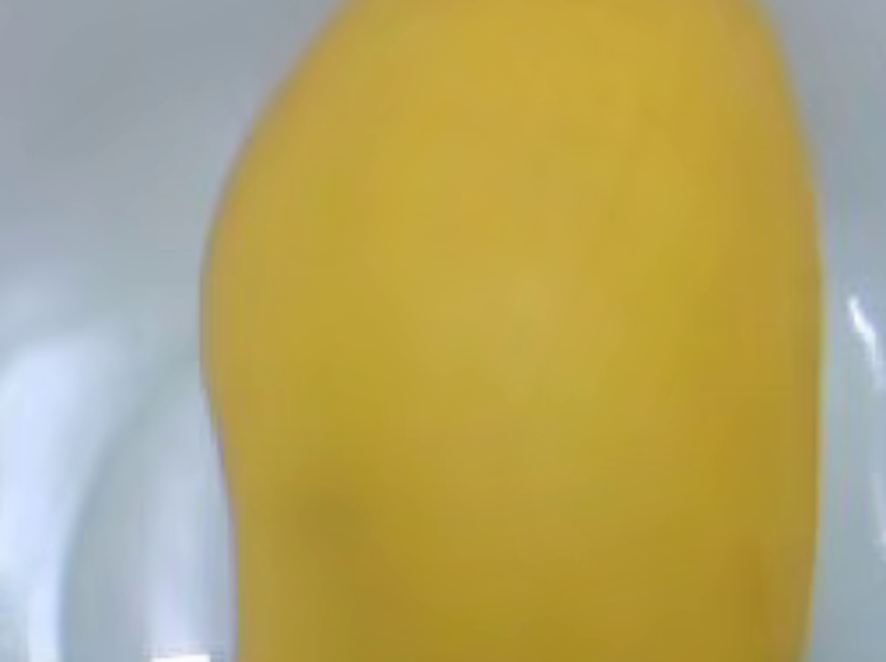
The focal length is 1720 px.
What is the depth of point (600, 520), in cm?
15.5
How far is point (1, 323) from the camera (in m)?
0.20
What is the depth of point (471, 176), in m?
0.16
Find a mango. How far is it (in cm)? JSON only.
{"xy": [513, 450], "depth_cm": 15.3}
